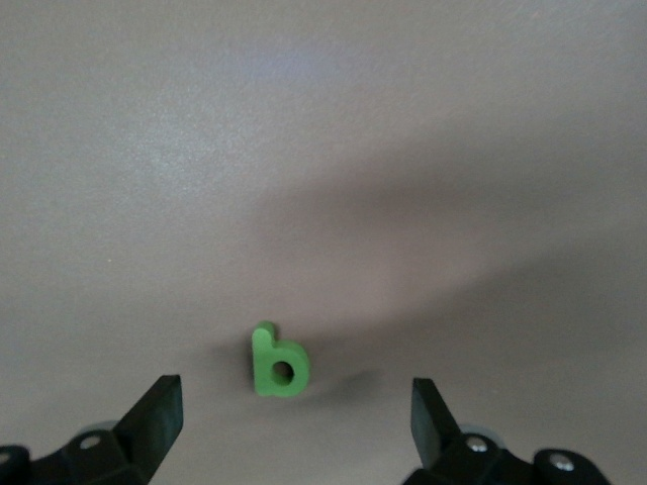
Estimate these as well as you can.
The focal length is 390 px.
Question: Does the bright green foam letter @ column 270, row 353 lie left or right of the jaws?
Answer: My answer: left.

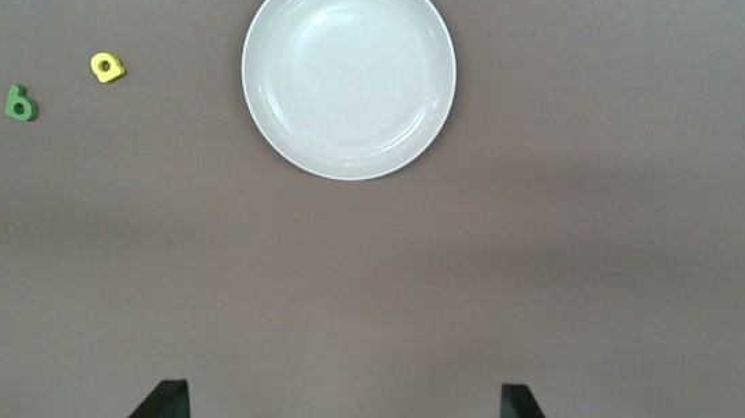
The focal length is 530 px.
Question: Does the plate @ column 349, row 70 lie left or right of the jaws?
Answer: My answer: left.

